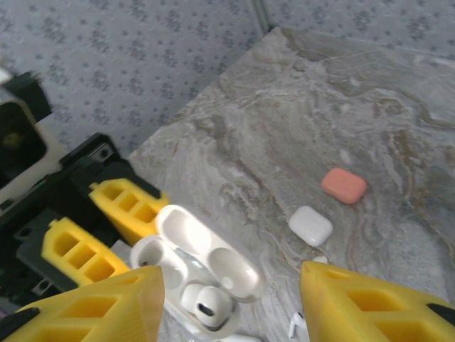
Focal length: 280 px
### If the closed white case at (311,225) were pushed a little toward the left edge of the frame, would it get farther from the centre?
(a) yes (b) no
b

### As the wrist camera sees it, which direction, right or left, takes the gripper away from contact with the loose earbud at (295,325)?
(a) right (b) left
b

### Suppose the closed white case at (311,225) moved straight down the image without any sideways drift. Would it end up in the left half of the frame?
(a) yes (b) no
b

